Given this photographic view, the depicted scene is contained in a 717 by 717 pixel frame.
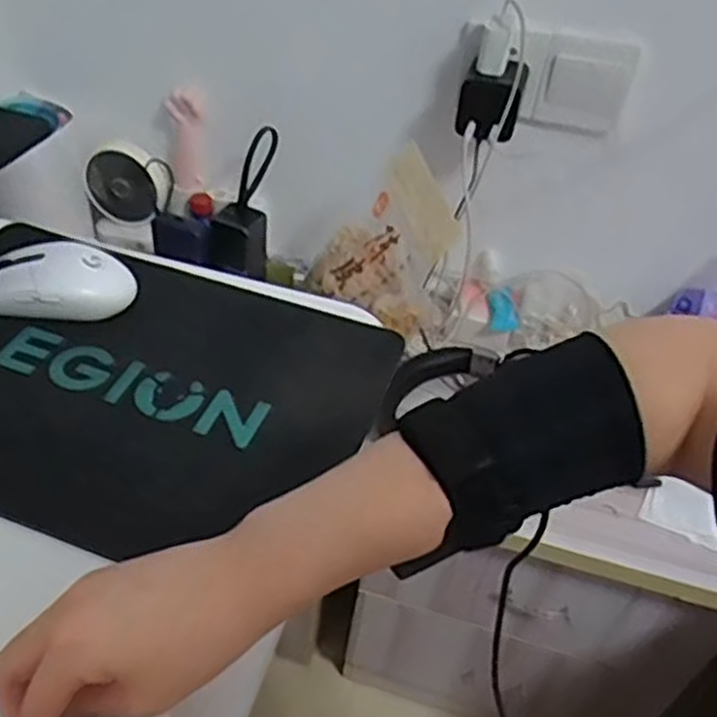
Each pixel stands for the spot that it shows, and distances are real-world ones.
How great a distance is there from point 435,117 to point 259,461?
1.871ft

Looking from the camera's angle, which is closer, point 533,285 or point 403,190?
point 403,190

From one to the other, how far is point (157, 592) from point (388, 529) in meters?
0.098

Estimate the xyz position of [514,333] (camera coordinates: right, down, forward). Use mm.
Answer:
(188, -28, 966)

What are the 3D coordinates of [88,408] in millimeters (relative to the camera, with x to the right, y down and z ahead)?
(-176, 33, 486)

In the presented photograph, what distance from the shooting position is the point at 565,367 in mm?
344

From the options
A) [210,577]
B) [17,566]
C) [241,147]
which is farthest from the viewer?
[241,147]

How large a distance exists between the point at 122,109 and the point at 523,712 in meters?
0.974

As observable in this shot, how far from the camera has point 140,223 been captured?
1062 mm

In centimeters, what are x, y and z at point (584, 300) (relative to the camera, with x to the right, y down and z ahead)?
(27.2, -6.7, 97.3)

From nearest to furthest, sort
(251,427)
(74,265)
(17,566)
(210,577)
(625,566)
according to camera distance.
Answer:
(210,577) → (17,566) → (251,427) → (74,265) → (625,566)

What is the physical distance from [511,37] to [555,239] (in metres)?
0.293

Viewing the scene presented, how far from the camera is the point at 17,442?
45.9 cm

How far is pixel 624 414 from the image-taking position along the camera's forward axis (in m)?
0.329

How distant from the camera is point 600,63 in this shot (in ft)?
2.707

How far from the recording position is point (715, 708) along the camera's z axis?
1.135 metres

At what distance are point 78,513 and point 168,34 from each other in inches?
27.23

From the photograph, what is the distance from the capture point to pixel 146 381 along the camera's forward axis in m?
0.507

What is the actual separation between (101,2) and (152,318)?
1.862 feet

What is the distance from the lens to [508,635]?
95.4 centimetres

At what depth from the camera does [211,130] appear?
104.5 cm

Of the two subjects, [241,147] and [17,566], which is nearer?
[17,566]

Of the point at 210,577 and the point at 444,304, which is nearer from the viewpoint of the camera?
the point at 210,577
